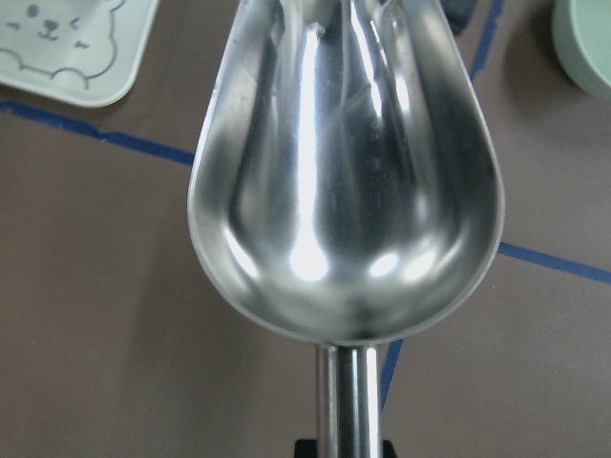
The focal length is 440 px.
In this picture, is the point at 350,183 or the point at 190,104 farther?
the point at 190,104

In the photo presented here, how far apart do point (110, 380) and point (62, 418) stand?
0.151ft

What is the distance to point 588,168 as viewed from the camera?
36.0cm

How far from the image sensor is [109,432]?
0.338m

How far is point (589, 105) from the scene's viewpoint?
0.359 m

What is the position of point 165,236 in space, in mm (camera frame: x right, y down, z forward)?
(-108, 7, 337)

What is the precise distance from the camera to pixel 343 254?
0.149m

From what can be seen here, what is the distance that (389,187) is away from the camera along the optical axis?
0.158 meters

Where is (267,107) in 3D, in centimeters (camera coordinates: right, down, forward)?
(-1.5, -4.6, 16.7)

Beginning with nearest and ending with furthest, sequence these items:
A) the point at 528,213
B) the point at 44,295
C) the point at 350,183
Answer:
1. the point at 350,183
2. the point at 44,295
3. the point at 528,213

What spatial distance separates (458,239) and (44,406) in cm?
33.9

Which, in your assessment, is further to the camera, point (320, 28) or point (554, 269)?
point (554, 269)

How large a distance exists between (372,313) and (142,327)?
0.827 ft

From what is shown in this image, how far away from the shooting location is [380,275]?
145 millimetres

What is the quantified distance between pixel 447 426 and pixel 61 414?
0.302 metres

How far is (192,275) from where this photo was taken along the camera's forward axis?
339mm

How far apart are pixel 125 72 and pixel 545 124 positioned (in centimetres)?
33.0

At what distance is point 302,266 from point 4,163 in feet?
0.958

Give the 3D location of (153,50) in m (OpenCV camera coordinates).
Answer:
(-0.115, -0.133, 0.331)

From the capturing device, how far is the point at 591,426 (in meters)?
0.366

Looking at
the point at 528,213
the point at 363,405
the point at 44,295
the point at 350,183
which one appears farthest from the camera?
the point at 528,213

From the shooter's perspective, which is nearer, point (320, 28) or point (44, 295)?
point (320, 28)

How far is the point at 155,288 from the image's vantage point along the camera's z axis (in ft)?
1.107
